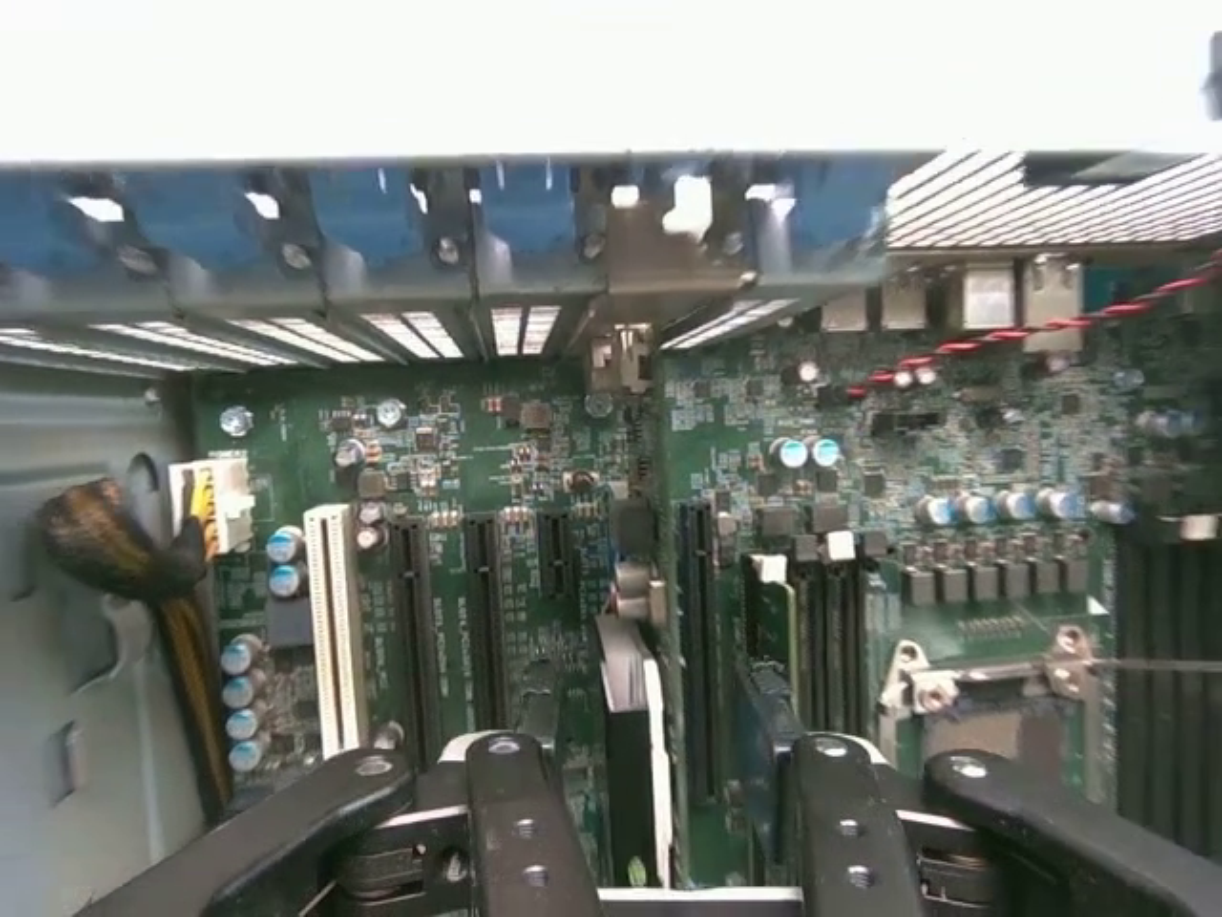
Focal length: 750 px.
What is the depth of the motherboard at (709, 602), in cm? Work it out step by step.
Real size ~ 27.1 cm
Opposite edges: (222, 654), (1114, 559)
Apparent size = sqrt((1114 - 222)**2 + (654 - 559)**2) = 897 px
Distance = focal length * real size / apparent size = 750 * 27.1 / 897 = 22.7 cm
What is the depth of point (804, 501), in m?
0.227
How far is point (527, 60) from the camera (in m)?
0.064
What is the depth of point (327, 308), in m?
0.108
